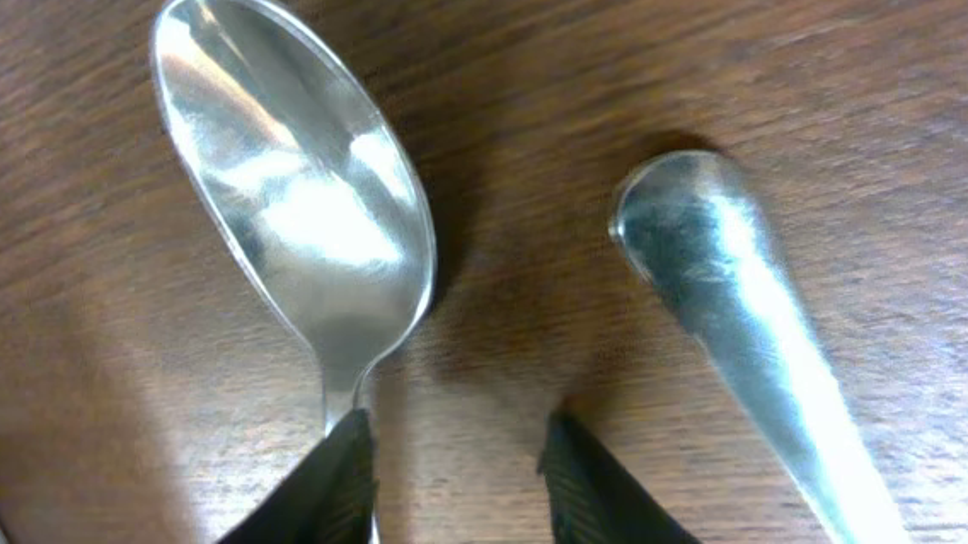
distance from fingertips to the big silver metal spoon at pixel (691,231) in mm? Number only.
51

